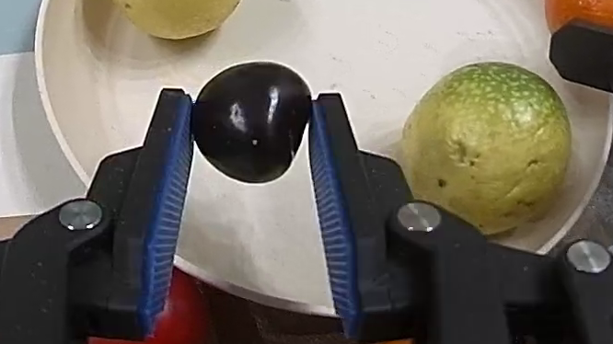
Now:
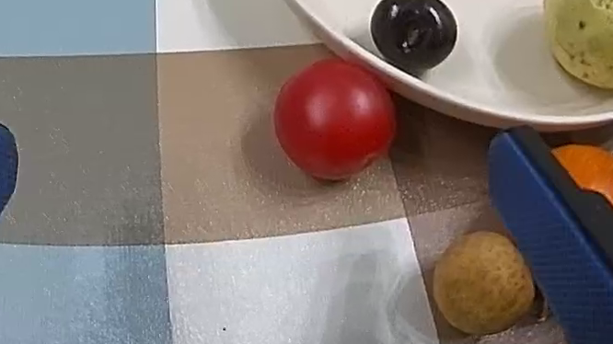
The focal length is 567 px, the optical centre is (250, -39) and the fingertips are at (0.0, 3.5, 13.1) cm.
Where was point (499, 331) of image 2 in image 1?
out of view
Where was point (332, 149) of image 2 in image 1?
out of view
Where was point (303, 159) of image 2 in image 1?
out of view
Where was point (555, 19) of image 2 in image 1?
[410, 171]
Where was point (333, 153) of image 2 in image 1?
out of view
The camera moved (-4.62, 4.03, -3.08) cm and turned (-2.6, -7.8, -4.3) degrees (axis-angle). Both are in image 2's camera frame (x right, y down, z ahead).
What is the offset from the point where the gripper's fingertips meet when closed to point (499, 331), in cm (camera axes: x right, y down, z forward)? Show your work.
Match in image 1: out of view, so can't triangulate
Estimated depth ≈ 12.2 cm
Right of the camera ≈ 7.0 cm
Down from the camera ≈ 10.4 cm
Offset = (right, down, depth) - fingertips = (7.0, 10.4, 12.2) - (0.0, 3.5, 13.1) = (7.0, 6.9, -0.9) cm
Between the fingers? no
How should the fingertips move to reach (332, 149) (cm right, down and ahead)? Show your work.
Match in image 1: out of view, so can't triangulate
Estimated depth ≈ 15.3 cm
Right of the camera ≈ 2.3 cm
Down from the camera ≈ 5.3 cm
Offset = (right, down, depth) - fingertips = (2.3, 5.3, 15.3) - (0.0, 3.5, 13.1) = (2.3, 1.8, 2.2) cm
Between the fingers? no
